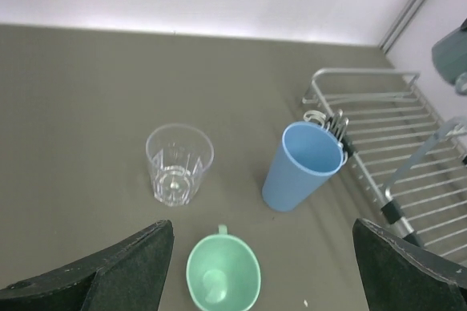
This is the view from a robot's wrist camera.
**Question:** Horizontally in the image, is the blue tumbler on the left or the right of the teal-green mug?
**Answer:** right

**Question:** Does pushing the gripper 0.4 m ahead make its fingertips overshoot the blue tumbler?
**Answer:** yes

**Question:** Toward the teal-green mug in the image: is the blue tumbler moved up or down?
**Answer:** down

